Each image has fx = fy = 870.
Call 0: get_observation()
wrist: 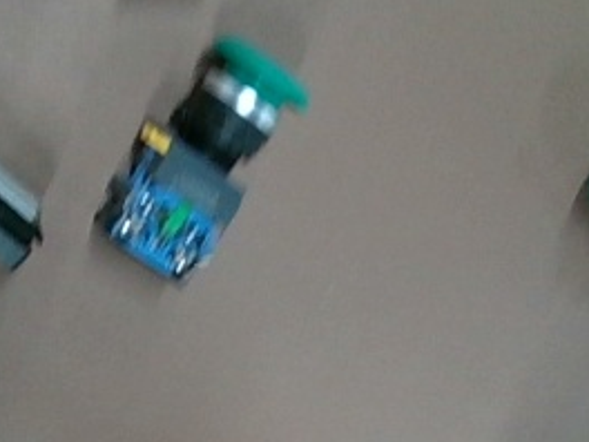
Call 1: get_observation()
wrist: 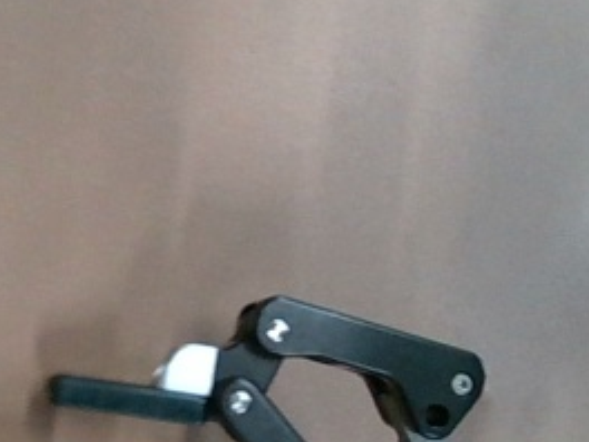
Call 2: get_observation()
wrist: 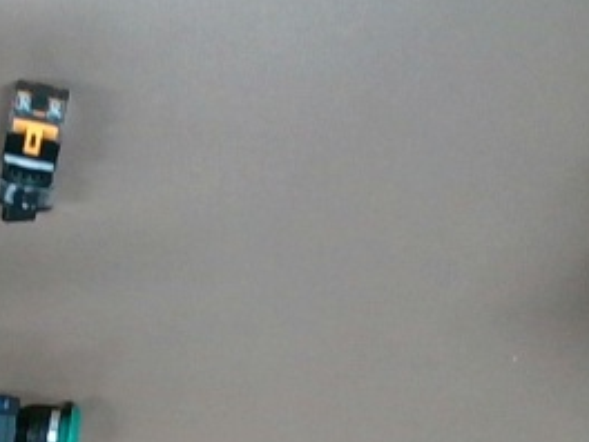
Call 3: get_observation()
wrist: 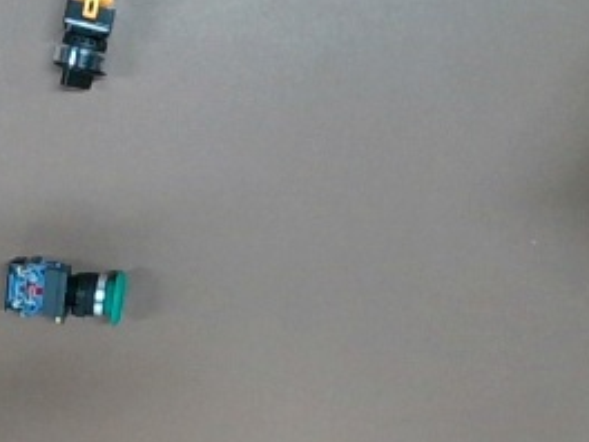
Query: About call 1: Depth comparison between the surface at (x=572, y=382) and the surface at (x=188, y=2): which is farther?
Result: Between the surface at (x=188, y=2) and the surface at (x=572, y=382), the one that lies farther from the camera is the surface at (x=572, y=382).
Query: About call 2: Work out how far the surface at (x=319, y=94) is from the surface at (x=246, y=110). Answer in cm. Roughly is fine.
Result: The estimated distance from the surface at (x=246, y=110) to the surface at (x=319, y=94) is 4 cm.
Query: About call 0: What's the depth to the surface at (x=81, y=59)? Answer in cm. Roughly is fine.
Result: The surface at (x=81, y=59) appears at a camera distance of 29 cm.
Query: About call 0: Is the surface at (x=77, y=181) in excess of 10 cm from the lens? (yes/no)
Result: Yes
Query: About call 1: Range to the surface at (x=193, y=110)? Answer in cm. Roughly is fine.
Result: The depth of the surface at (x=193, y=110) is 25 cm.
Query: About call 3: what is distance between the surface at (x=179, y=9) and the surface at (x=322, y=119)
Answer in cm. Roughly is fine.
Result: The distance separating the surface at (x=179, y=9) and the surface at (x=322, y=119) is roughly 12 cm.
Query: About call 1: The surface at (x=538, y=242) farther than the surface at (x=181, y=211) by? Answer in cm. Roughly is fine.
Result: The distance from the camera to the surface at (x=538, y=242) minus the distance to the surface at (x=181, y=211) comes out to 15 cm.
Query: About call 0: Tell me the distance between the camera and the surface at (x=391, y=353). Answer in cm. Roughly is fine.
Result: The camera is separated from the surface at (x=391, y=353) by 37 cm.
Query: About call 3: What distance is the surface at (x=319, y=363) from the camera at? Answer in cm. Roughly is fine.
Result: The distance from the camera to the surface at (x=319, y=363) is 63 cm.
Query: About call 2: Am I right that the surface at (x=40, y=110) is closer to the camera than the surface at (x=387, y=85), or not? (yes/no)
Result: Yes
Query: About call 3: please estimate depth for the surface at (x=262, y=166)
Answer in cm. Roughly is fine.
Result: The range from the camera to the surface at (x=262, y=166) is 60 cm.
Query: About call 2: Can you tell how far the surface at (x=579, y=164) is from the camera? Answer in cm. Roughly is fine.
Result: The z-distance from the camera to the surface at (x=579, y=164) is 56 cm.
